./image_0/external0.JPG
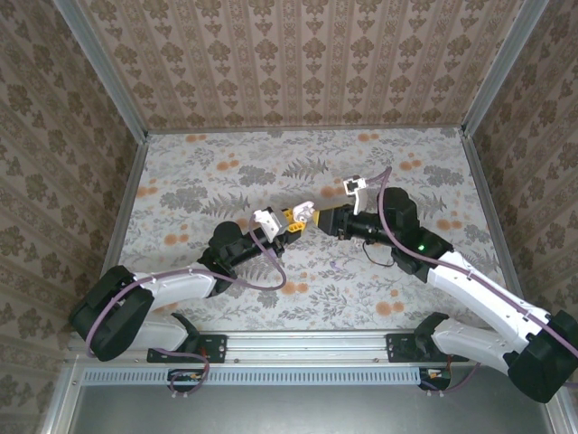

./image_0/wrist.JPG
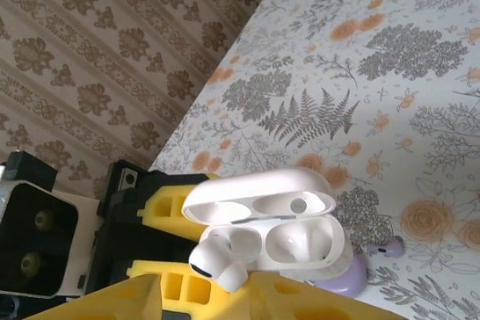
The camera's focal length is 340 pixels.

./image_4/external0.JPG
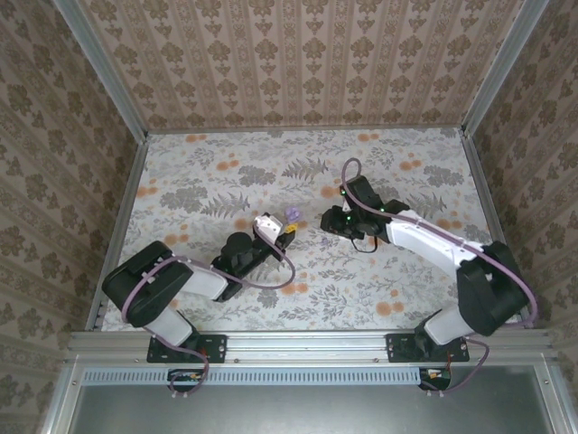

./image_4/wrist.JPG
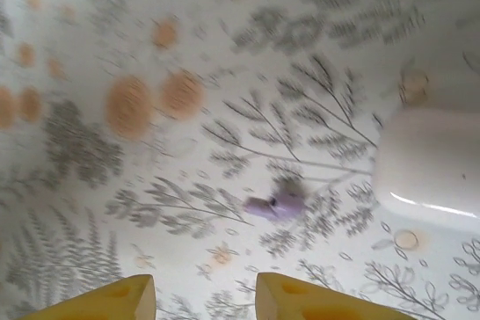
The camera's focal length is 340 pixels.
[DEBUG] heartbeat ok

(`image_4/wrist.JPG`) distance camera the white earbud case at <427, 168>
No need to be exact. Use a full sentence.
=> The white earbud case at <427, 168> sits 13 cm from the camera.
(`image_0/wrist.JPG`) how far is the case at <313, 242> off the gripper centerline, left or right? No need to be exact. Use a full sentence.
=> To line the gripper up with the case at <313, 242>, it needs to move 4 cm to the right.
